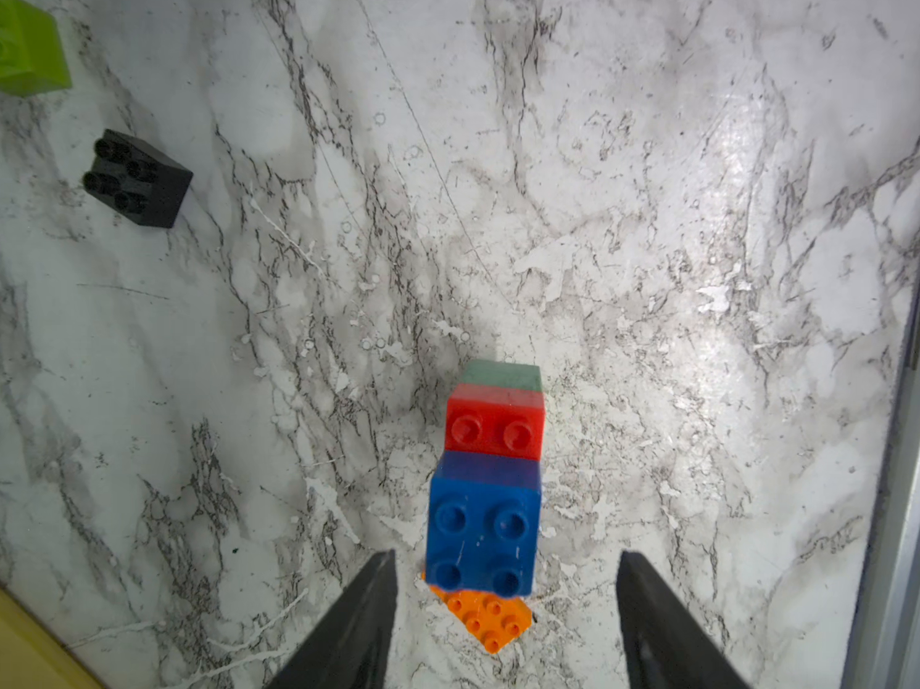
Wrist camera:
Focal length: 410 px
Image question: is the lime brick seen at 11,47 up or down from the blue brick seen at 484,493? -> Up
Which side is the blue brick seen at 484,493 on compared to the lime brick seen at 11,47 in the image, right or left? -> Right
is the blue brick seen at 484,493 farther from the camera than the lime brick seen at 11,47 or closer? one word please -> Closer
